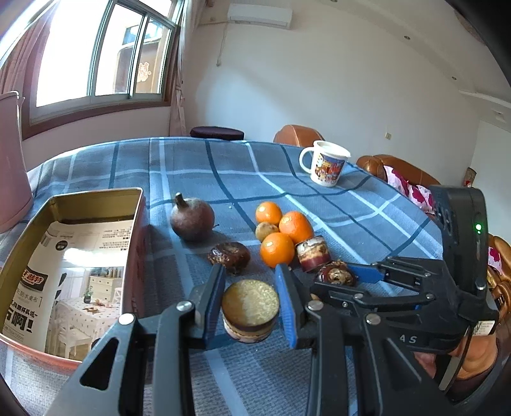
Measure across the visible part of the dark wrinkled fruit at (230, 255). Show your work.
Physical size ≈ 3.5 cm
Edge pixels: (214, 247), (247, 264)
Size in the image = √((247 - 214)² + (264 - 247)²) = 37 px
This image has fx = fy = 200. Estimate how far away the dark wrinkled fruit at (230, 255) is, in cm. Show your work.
Distance = focal length × physical size / size in the image = 200 × 3.5 / 37 = 18.9 cm
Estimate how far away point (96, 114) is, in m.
0.889
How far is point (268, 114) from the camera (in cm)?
221.7
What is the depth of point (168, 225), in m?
0.226
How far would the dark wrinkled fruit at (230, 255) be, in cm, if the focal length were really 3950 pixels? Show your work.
Distance = focal length × physical size / size in the image = 3950 × 3.5 / 37 = 373.6 cm
